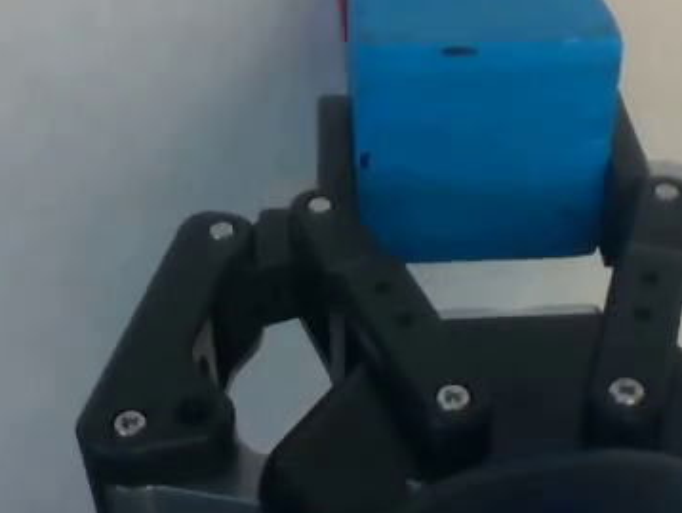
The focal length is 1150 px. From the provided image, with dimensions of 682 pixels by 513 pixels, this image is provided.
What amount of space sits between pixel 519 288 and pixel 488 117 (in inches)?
7.09

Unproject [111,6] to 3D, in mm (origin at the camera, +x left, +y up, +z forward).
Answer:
(64, 70, 329)

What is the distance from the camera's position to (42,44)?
0.34m

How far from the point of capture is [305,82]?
1.107 ft

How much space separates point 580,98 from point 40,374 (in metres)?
0.26

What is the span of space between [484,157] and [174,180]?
0.568 feet

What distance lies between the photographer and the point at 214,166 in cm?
35.4

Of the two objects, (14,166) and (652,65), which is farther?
(14,166)

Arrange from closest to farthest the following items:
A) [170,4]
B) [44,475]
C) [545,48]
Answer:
1. [545,48]
2. [170,4]
3. [44,475]

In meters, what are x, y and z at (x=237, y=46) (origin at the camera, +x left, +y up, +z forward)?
(0.030, 0.060, 0.333)

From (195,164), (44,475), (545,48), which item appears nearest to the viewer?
(545,48)

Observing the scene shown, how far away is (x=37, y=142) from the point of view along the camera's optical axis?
1.156 ft

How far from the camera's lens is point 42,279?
0.38 meters

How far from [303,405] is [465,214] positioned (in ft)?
0.67

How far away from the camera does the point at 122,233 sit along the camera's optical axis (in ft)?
1.21

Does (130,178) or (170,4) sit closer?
(170,4)

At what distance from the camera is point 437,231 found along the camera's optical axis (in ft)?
0.69

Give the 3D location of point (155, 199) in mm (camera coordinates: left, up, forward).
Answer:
(58, 18, 361)

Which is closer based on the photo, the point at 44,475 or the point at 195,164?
the point at 195,164

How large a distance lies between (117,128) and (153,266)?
4.9cm

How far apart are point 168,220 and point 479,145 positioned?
182 mm

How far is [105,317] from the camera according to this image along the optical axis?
386 mm

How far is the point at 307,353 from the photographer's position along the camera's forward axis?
388 mm
